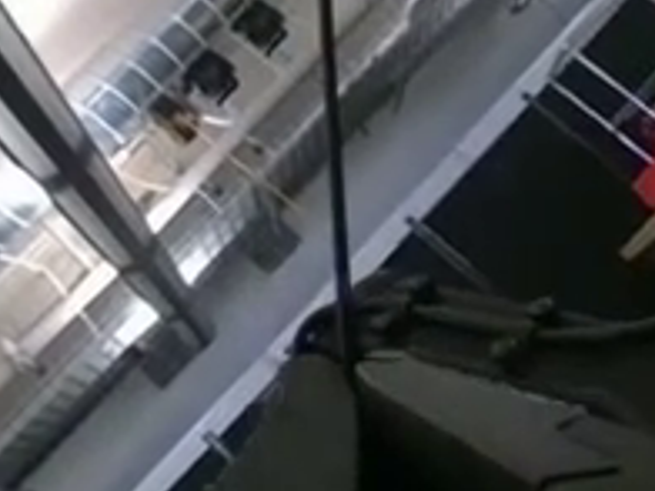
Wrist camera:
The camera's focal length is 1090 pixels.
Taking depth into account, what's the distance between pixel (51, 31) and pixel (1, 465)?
roughly 212.0 cm

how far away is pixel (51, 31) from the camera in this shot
roughly 385.0 cm

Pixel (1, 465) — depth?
roughly 487.8 cm

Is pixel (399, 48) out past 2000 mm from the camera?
yes

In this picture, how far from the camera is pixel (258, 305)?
roughly 515.3 cm

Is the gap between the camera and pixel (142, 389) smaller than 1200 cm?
yes

